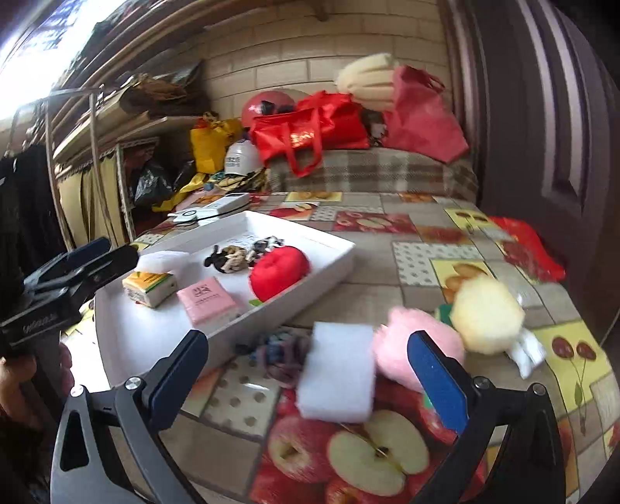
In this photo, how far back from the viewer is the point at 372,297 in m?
0.265

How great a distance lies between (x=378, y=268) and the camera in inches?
12.48

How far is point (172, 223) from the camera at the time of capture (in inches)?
21.48

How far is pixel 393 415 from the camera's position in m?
0.138

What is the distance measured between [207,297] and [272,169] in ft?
2.266

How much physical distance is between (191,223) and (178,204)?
0.616 metres

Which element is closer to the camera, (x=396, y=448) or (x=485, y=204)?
(x=396, y=448)

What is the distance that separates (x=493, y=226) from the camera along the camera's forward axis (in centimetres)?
41.3

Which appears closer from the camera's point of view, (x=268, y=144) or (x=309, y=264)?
(x=309, y=264)

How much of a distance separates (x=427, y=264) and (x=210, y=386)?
0.311 meters

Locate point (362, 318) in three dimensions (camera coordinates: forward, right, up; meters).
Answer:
(0.237, 0.057, -0.057)

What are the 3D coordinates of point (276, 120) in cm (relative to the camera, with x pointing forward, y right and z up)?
(73.3, -10.8, 50.1)

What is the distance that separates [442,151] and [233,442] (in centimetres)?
79.2

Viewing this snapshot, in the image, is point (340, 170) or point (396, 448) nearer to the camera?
point (396, 448)

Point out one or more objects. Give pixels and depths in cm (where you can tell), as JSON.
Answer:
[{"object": "red plastic bag", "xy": [531, 251]}, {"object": "fruit-print cloth", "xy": [407, 251], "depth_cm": 35.0}, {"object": "white sponge", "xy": [337, 376], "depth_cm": 15.4}, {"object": "tray", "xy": [322, 267], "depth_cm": 24.8}, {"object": "pink pompom", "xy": [399, 341], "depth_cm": 16.0}, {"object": "yellow pompom", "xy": [486, 314], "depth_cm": 14.2}]

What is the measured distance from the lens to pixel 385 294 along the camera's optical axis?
0.268 meters

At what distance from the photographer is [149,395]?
2.21 inches

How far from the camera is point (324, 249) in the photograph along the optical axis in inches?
12.61
